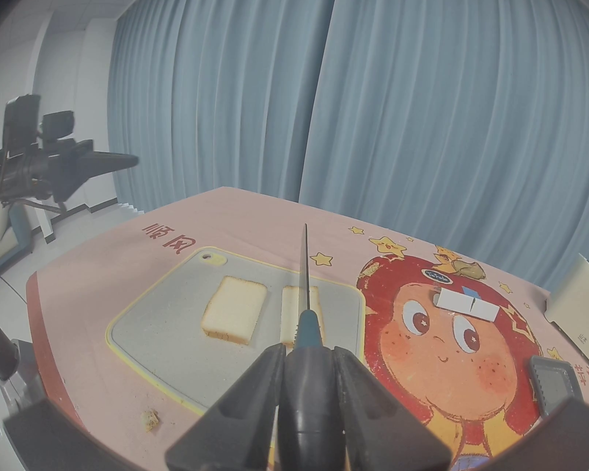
Estimate depth: pixel (325, 143). Give it in cm. Tell me briefly.
Looks like 87.9 cm.

i need the depth for pixel (200, 121)
Give it in cm. Tell me briefly.
115.3 cm, roughly.

Between pixel (176, 283) and pixel (242, 88), how far is it (cm)? Tell me briefly.
Close to 115.5 cm.

Tell me the distance from the camera to pixel (341, 221). Give it in cm. Tell me briefly.
45.5 cm, roughly.

